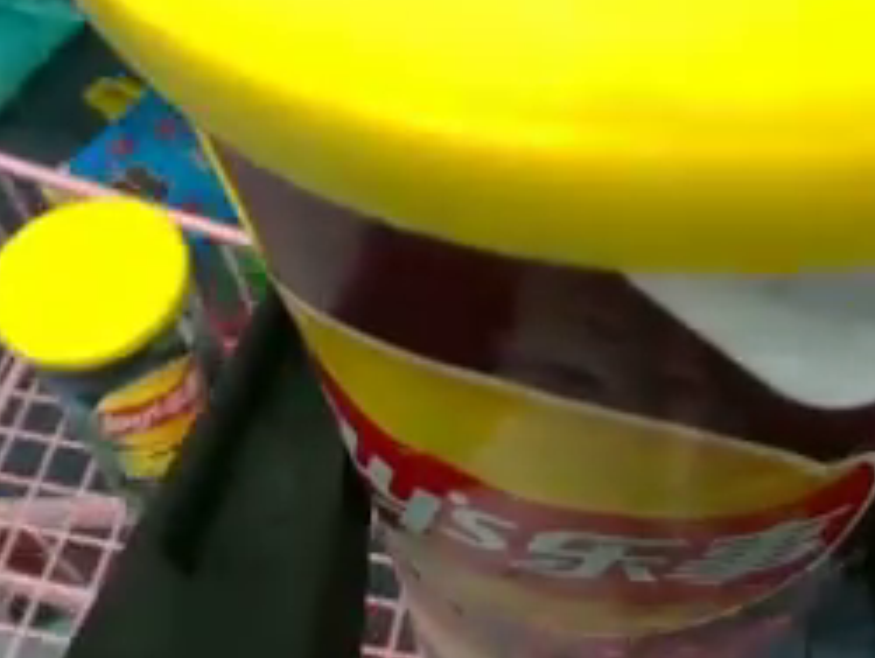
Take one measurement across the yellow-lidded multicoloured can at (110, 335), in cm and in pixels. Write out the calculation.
True size ≈ 5.9 cm
Edges: (54, 383), (188, 271)
Size in the image = √((188 − 54)² + (383 − 271)²) = 175 px
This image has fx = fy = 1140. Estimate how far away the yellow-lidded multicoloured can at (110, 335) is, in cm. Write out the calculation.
Depth = focal length × true size / size in the image = 1140 × 5.9 / 175 = 38.4 cm
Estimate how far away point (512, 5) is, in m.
0.04
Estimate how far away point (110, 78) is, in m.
0.84
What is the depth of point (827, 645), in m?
1.03
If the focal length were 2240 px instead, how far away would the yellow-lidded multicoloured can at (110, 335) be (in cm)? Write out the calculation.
Depth = focal length × true size / size in the image = 2240 × 5.9 / 175 = 75.5 cm
